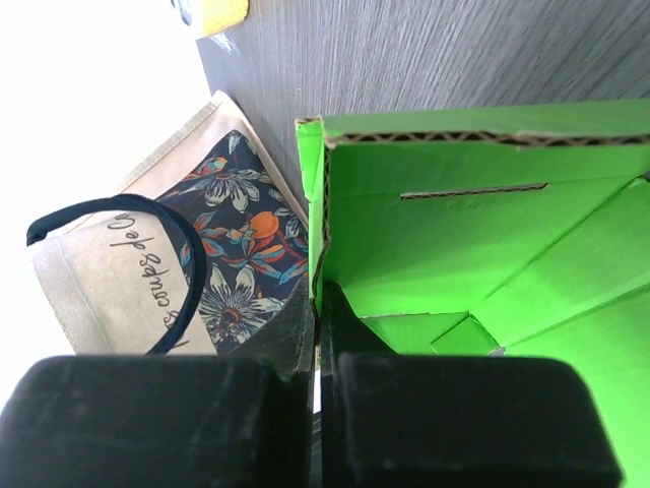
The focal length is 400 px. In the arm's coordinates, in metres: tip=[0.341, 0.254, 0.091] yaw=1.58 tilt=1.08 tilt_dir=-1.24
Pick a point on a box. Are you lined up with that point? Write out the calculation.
Box: pixel (479, 231)
Going straight down, the gripper lands at: (350, 274)
Gap right in the picture ≈ 0.015 m
Gap up in the picture ≈ 0.031 m
Picture right, in the arm's axes = (cos(yaw), sin(yaw)) = (cos(1.58), sin(1.58)) = (-0.009, 1.000)
Picture up, in the arm's axes = (-sin(yaw), cos(yaw)) = (-1.000, -0.009)
Move = gap right × picture right + gap up × picture up = 0.015 × (-0.009, 1.000) + 0.031 × (-1.000, -0.009) = (-0.031, 0.015) m
Target = tip + move = (0.341, 0.254) + (-0.031, 0.015) = (0.310, 0.269) m
Distance to move = √((-0.031)² + 0.015²) = 0.034 m
Lined up (within 0.02 m)? 0.034 ≥ 0.02, so no
